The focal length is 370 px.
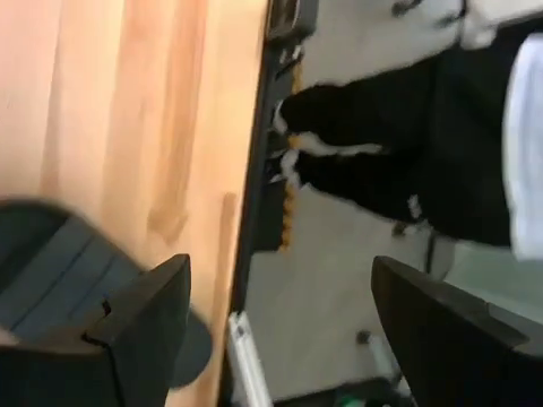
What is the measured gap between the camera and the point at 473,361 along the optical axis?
0.222 ft

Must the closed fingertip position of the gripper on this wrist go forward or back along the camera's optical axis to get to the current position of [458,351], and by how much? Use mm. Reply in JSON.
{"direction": "back", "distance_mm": 39}

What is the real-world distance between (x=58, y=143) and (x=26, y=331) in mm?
144

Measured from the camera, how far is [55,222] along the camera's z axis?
0.269 m

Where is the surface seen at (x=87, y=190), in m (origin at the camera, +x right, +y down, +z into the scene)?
(-0.156, -0.011, 0.300)

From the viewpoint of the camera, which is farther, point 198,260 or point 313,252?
point 313,252

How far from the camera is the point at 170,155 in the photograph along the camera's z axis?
0.340 metres

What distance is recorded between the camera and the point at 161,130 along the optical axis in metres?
0.332

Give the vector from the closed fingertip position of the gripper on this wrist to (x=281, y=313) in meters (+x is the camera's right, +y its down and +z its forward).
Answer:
(0.034, 0.432, 1.393)

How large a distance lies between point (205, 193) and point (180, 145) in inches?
2.12

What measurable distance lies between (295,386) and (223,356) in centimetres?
136.4

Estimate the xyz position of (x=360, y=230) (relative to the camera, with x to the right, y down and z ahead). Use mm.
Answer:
(409, 124, 1729)

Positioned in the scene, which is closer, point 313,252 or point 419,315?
point 419,315

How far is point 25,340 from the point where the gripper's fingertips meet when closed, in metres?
0.227

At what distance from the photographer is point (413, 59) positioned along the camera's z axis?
5.864ft

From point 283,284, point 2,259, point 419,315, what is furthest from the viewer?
point 283,284

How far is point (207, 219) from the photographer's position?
369 mm

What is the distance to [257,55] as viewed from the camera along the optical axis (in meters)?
0.383

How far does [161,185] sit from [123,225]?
49 millimetres

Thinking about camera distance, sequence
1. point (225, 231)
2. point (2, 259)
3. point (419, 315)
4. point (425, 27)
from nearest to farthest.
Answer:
point (419, 315)
point (2, 259)
point (225, 231)
point (425, 27)

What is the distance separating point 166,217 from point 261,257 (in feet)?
3.586

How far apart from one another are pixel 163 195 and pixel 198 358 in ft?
0.538

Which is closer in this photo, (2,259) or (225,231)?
(2,259)

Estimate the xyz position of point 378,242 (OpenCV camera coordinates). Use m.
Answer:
(0.517, 0.191, 1.815)

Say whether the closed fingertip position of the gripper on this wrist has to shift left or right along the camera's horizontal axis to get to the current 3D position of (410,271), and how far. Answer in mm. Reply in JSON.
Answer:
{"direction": "right", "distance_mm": 31}

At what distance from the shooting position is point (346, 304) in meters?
1.728

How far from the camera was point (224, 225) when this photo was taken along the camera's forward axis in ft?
1.249
